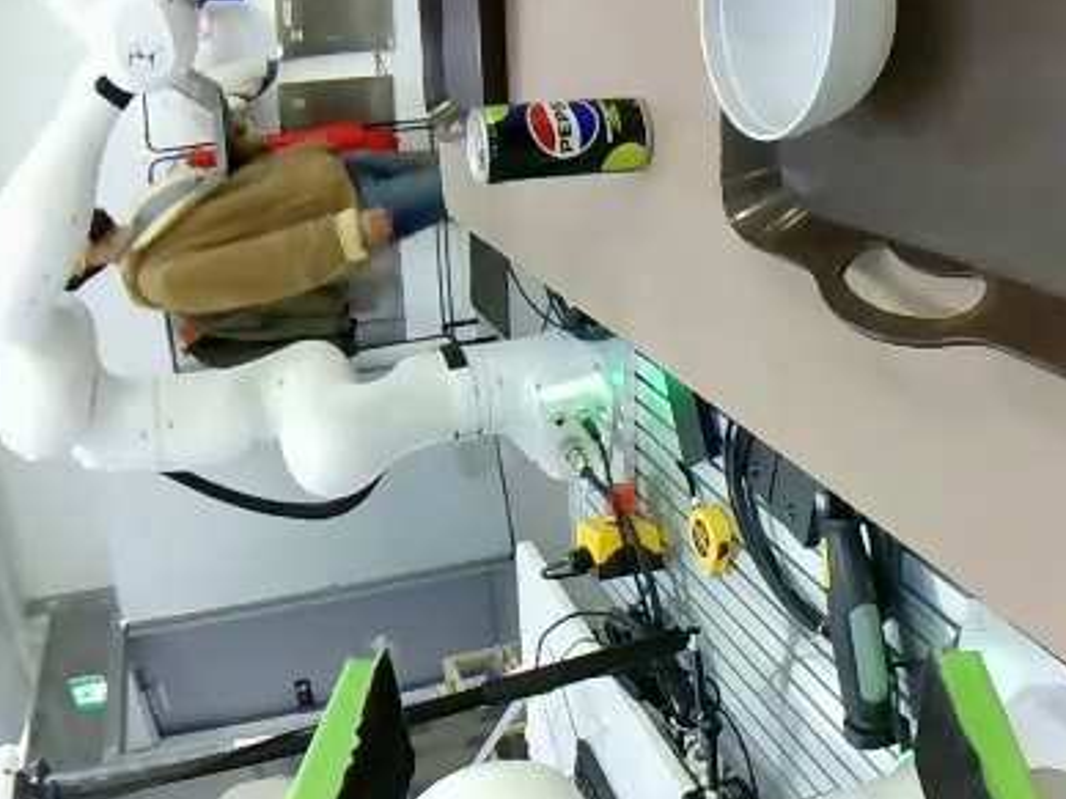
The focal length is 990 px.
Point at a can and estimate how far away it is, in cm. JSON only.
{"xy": [545, 138], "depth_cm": 61.8}
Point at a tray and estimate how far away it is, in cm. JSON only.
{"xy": [1015, 152], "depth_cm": 34.5}
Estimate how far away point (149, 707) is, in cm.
501.5
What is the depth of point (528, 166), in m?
0.63
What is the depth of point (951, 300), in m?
0.39
